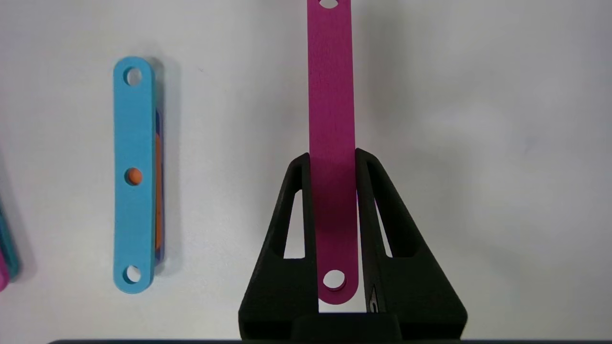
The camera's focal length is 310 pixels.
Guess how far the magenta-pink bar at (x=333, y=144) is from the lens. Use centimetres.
12.8
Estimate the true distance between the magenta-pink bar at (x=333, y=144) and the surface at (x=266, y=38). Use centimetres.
7.4
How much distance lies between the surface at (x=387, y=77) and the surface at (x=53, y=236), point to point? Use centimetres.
20.1
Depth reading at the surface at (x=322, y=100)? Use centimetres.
12.8
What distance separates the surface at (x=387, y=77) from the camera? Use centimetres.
15.8
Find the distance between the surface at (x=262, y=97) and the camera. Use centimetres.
16.2
